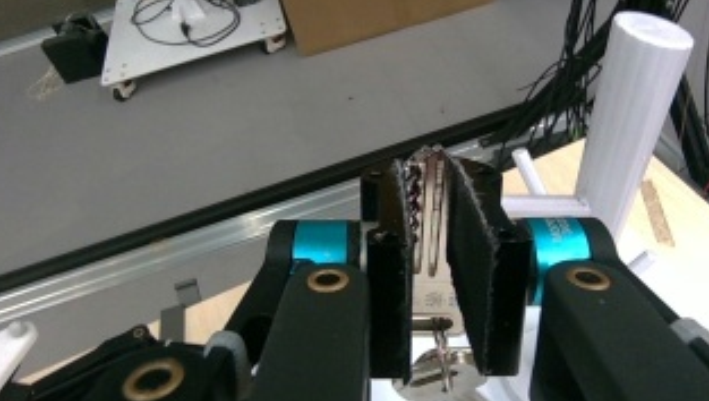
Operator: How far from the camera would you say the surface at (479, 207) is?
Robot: ~0.088 m
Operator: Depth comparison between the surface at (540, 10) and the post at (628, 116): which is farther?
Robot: the surface at (540, 10)
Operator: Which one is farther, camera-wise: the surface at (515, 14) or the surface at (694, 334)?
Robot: the surface at (515, 14)
